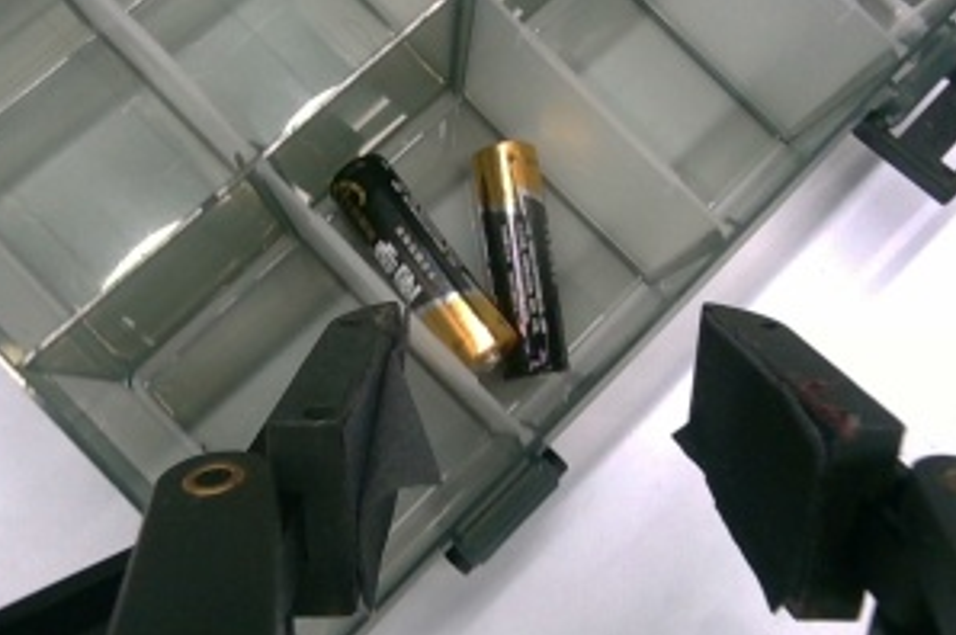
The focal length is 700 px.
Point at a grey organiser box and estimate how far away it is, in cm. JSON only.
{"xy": [91, 107], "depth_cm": 15.0}
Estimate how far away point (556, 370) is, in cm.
14.0
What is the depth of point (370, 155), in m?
0.141
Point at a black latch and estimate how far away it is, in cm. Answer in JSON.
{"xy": [941, 142], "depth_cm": 14.1}
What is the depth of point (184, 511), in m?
0.062
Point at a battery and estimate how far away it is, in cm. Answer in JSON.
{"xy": [431, 280], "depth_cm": 13.3}
